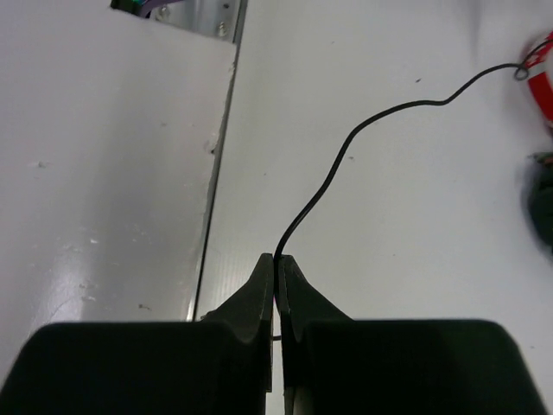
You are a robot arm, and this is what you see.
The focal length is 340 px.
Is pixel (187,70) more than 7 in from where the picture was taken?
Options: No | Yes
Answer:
Yes
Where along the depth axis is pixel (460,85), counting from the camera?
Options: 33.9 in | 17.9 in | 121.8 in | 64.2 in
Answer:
17.9 in
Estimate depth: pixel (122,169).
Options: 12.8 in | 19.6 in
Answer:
12.8 in
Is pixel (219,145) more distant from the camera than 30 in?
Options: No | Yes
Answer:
No
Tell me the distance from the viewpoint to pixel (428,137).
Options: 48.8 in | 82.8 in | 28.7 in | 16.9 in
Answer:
16.9 in
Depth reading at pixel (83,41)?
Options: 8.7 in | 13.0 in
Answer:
13.0 in
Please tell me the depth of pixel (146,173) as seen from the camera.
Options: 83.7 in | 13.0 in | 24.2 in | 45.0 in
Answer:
13.0 in
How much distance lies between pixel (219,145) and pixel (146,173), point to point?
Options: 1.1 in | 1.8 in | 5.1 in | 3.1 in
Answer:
3.1 in
